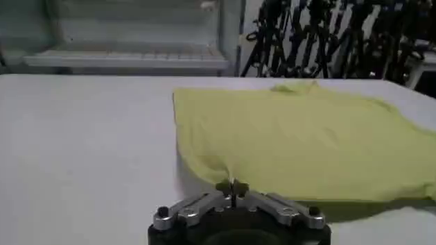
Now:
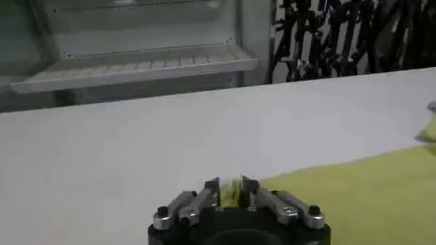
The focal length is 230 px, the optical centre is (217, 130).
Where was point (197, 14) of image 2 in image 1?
[186, 18]
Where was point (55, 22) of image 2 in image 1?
[63, 9]
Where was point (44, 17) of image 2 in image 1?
[53, 3]
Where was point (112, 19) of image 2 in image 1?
[113, 13]
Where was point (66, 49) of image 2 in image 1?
[70, 33]
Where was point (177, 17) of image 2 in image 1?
[168, 18]
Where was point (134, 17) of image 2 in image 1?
[132, 14]
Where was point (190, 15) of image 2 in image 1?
[180, 18]
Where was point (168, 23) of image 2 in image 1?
[161, 23]
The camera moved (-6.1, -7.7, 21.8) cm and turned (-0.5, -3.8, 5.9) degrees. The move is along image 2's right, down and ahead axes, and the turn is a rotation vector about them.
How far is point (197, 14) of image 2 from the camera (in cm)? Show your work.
Same point in image 1: (186, 18)
Lens distortion: small
With the camera's turn undone = (186, 18) rotated by (0.5, 3.8, -5.9) degrees = (190, 19)
Disparity in x = 190 - 197 = -7 px, too small to triangulate
Estimated depth ≈ 112.1 cm
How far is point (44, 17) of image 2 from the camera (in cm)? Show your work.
Same point in image 1: (53, 3)
Lens distortion: small
With the camera's turn undone = (53, 3) rotated by (0.5, 3.8, -5.9) degrees = (63, 22)
Disparity in x = 63 - 44 = 19 px
Pixels from centre = 63 - 217 = -154 px
Depth = (focal length * move right - pixels from centre * move ahead) / disparity = (230 * (-6.1) - (-154) * 21.8) / 19 = (-1403 - (-3357.2)) / 19 = 1954.2 / 19 = 102.9 cm
